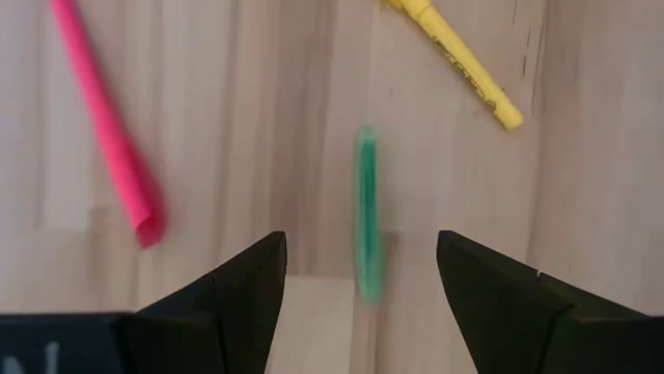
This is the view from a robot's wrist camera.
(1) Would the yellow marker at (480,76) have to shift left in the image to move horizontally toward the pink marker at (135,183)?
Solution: Yes.
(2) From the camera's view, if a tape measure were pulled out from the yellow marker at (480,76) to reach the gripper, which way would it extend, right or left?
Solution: Left.
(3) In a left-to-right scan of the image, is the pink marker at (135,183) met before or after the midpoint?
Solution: Before.
